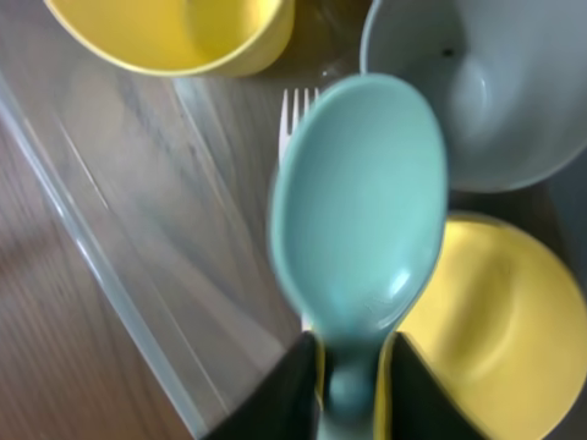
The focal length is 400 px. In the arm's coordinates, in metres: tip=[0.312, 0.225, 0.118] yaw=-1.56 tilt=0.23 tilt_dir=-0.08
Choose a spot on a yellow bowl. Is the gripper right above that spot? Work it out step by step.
Yellow bowl: at (240, 23)
Going straight down, the gripper lands at: (349, 363)
Error right in the picture ≈ -0.052 m
Error up in the picture ≈ 0.110 m
Picture right, in the arm's axes = (cos(yaw), sin(yaw)) = (cos(-1.56), sin(-1.56)) = (0.011, -1.000)
Picture up, in the arm's axes = (-sin(yaw), cos(yaw)) = (1.000, 0.011)
Move = error right · picture right + error up · picture up = -0.052 · (0.011, -1.000) + 0.110 · (1.000, 0.011) = (0.109, 0.053) m
Target = tip + move = (0.312, 0.225) + (0.109, 0.053) = (0.421, 0.278) m
Length of the move = √(0.109² + 0.053²) = 0.121 m
Lined up (within 0.02 m)? 0.121 ≥ 0.02, so no
